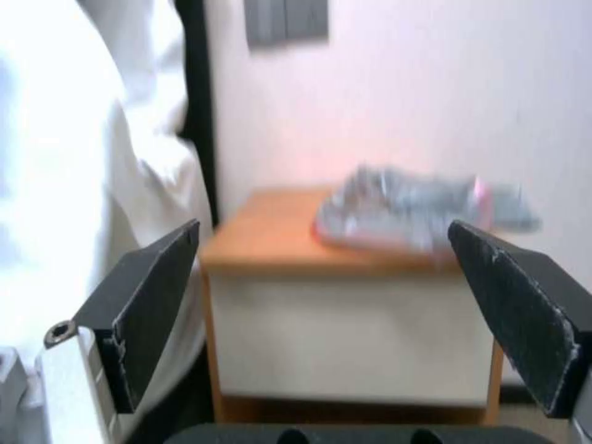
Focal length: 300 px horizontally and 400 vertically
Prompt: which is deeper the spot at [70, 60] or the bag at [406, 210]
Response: bag at [406, 210]

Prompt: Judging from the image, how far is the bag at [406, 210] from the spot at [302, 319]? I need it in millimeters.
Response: 172

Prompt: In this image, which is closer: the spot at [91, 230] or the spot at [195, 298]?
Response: spot at [91, 230]

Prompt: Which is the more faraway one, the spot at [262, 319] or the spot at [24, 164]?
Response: spot at [262, 319]

